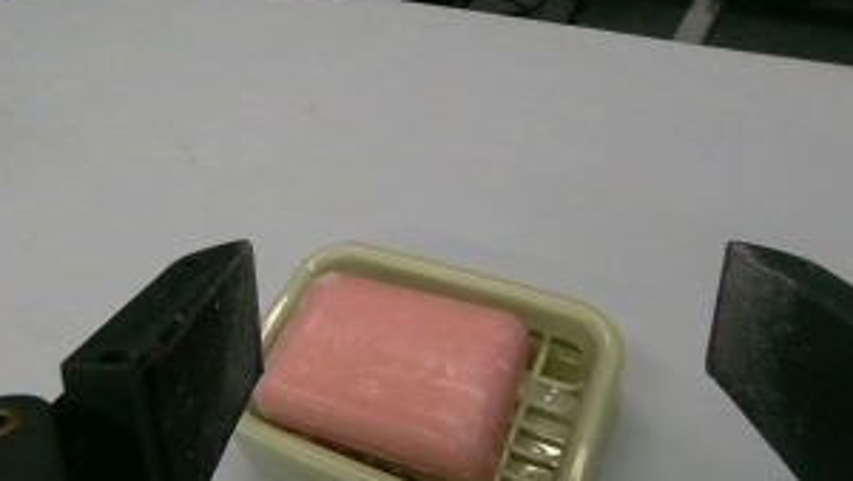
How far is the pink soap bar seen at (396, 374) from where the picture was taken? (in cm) 18.8 cm
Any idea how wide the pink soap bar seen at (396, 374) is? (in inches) 2.1 in
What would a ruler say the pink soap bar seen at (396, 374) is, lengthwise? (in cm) 7.6 cm
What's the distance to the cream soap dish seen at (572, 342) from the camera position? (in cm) 21.0 cm
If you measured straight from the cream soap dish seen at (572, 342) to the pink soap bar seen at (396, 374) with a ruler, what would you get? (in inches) 2.5 in
